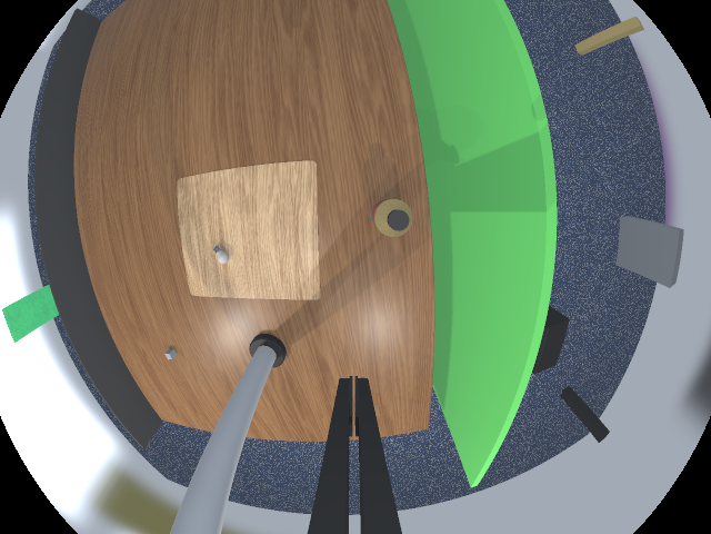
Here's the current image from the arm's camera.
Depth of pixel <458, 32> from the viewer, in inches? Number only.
9.4
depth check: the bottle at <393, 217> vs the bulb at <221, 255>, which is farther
bulb
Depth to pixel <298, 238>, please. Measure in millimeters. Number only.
460
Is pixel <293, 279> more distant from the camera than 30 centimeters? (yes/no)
Yes
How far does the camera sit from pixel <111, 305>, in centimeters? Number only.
50.5
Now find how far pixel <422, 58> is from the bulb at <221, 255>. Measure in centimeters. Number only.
65.2
